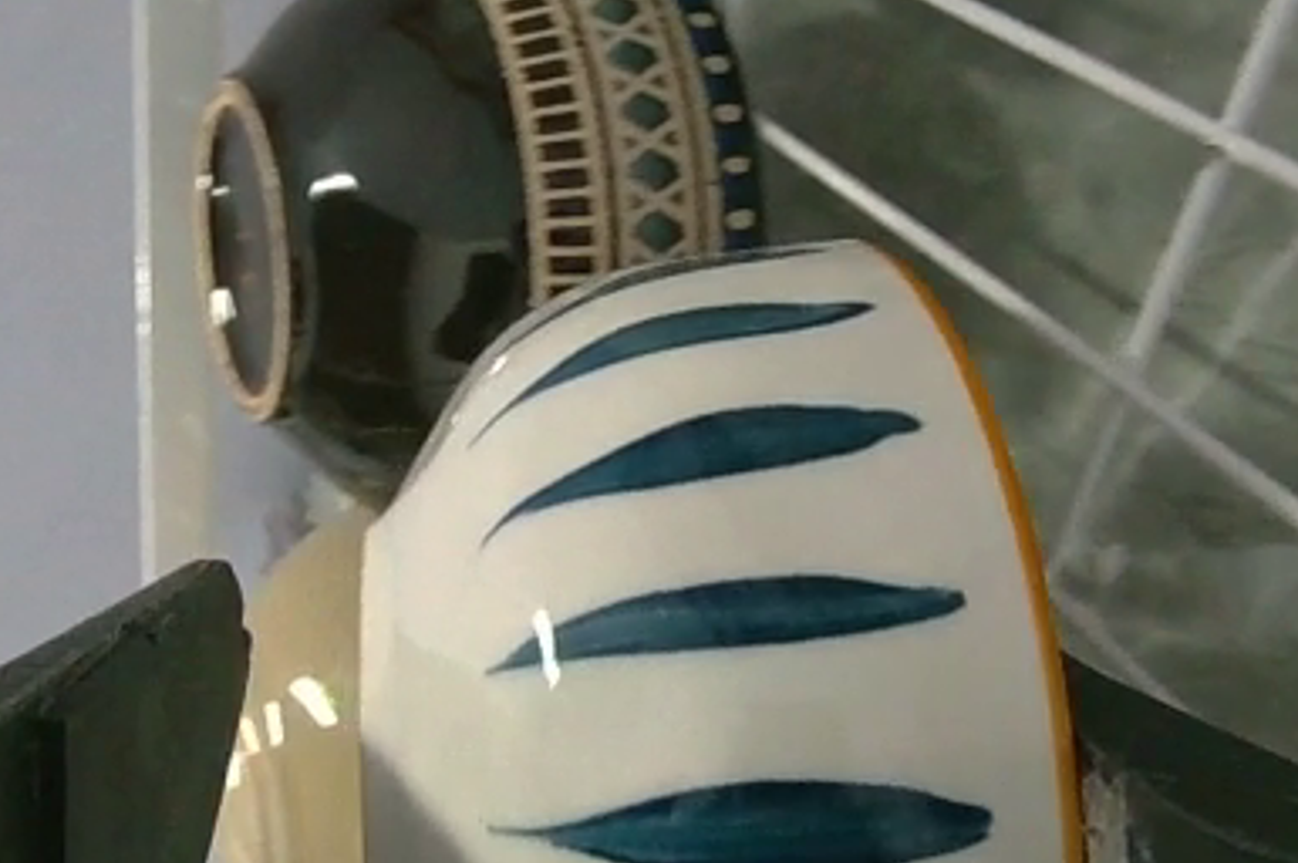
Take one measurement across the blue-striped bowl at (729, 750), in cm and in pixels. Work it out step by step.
Physical size ≈ 5.6 cm
Endpoints: (366, 760), (1067, 741)
Apparent size = √((1067 - 366)² + (760 - 741)²) = 701 px
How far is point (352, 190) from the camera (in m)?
0.16
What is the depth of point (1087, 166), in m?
0.19
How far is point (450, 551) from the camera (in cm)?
11.1
